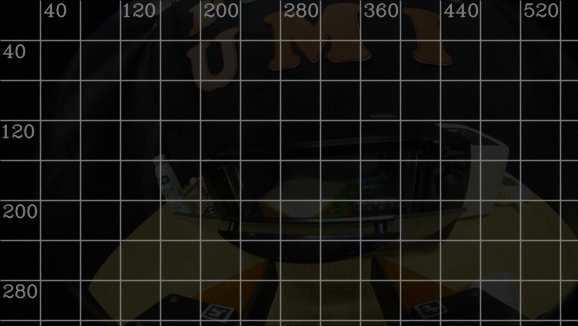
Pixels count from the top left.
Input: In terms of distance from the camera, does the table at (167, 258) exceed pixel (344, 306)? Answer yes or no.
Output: Yes.
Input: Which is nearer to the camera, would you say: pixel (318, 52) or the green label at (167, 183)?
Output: The green label at (167, 183).
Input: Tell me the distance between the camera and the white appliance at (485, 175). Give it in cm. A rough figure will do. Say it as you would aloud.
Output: Twenty centimetres.
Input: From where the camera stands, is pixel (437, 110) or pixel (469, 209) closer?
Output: Pixel (469, 209).
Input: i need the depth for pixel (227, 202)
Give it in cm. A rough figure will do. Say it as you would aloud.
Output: Twenty-six centimetres.
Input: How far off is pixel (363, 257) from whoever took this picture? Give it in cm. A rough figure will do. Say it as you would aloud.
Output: Twenty-four centimetres.
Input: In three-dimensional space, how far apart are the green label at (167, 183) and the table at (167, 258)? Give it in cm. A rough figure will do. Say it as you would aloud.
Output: Twenty centimetres.
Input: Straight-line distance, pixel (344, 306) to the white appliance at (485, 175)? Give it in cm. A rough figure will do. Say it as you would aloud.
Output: Thirty centimetres.
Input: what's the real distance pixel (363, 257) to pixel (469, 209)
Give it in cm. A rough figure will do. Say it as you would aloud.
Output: Twenty-one centimetres.
